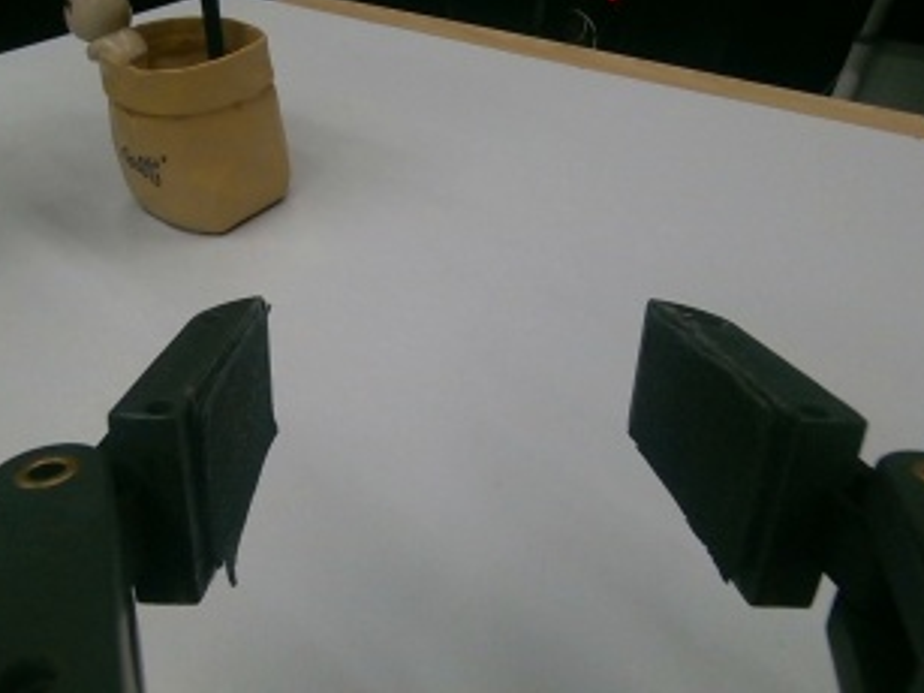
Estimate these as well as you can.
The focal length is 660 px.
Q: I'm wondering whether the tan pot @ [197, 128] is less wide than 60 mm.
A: Nope.
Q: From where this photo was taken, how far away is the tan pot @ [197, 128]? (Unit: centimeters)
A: I'd say 27.2 cm.
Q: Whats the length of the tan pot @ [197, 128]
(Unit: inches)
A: I make the tan pot @ [197, 128] about 4.1 in.
